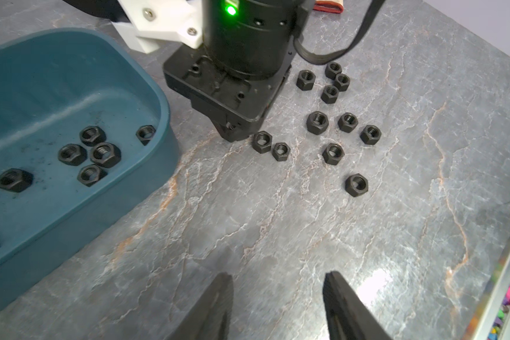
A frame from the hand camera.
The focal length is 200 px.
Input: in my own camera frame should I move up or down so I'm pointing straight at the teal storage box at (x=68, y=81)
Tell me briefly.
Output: Up, in its own frame.
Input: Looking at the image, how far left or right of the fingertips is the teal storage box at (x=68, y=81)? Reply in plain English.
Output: For the teal storage box at (x=68, y=81): 208 millimetres to the left.
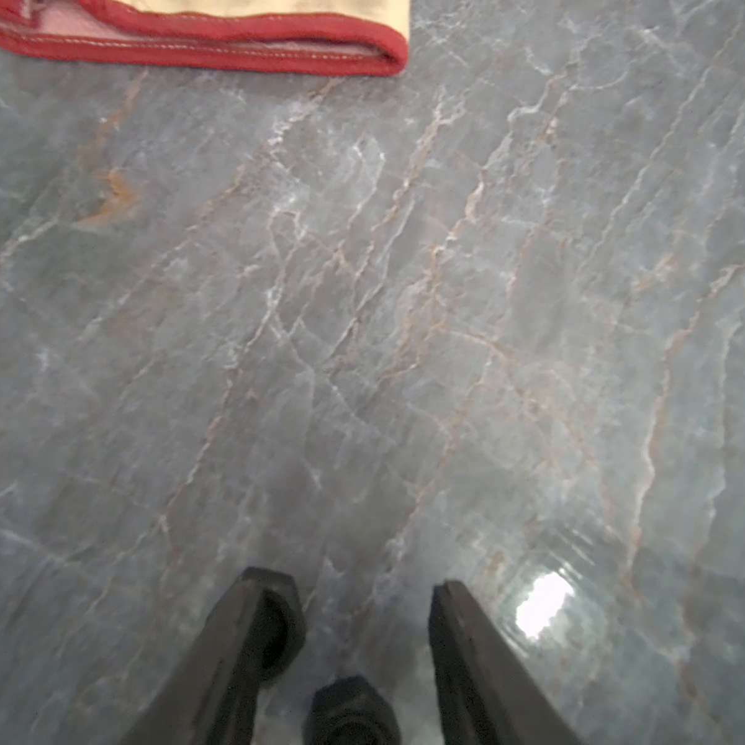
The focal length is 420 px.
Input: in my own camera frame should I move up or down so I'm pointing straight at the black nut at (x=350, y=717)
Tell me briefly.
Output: Down, in its own frame.
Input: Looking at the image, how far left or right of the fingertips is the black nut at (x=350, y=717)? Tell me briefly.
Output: For the black nut at (x=350, y=717): 2 millimetres to the right.
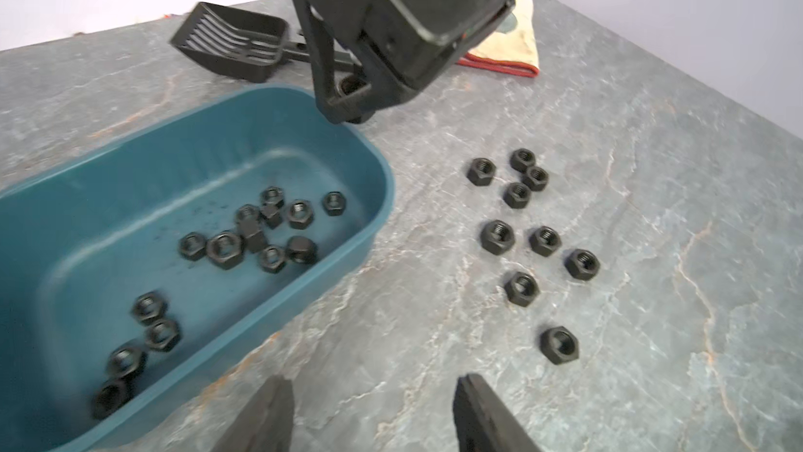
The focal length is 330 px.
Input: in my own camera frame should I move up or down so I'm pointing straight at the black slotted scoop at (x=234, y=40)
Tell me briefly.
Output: Up, in its own frame.
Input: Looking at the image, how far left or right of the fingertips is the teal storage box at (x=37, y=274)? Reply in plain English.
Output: For the teal storage box at (x=37, y=274): 227 millimetres to the left.
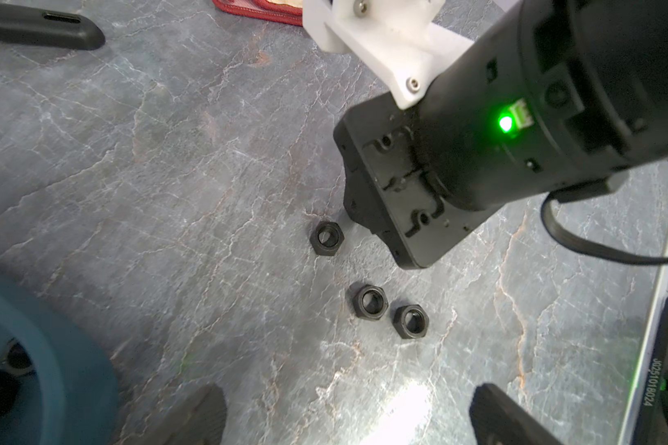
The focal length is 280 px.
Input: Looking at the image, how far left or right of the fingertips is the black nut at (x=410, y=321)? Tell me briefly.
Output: For the black nut at (x=410, y=321): 47 millimetres to the right.
